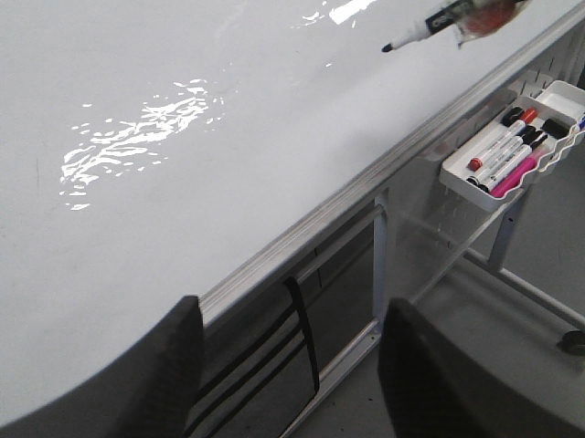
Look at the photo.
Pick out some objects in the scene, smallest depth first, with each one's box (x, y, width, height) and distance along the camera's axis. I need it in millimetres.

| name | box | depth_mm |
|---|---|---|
| black marker | [382, 0, 115, 52] | 284 |
| pink marker | [490, 134, 62, 64] | 551 |
| black eraser | [542, 118, 28, 22] | 609 |
| red marker | [468, 108, 70, 63] | 621 |
| black eraser | [501, 107, 23, 20] | 626 |
| white plastic tray | [440, 81, 145, 131] | 706 |

